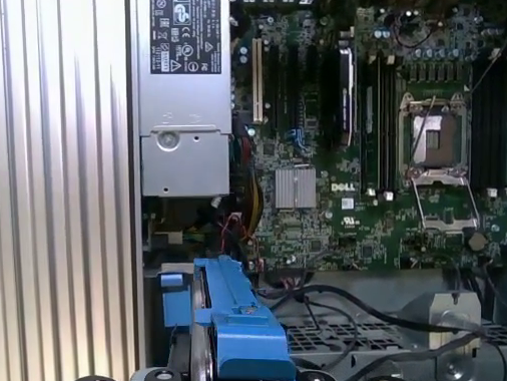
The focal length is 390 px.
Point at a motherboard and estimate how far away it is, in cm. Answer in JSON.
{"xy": [375, 117], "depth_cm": 42.7}
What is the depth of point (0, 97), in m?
0.443
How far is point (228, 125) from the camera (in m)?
0.283
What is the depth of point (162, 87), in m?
0.279
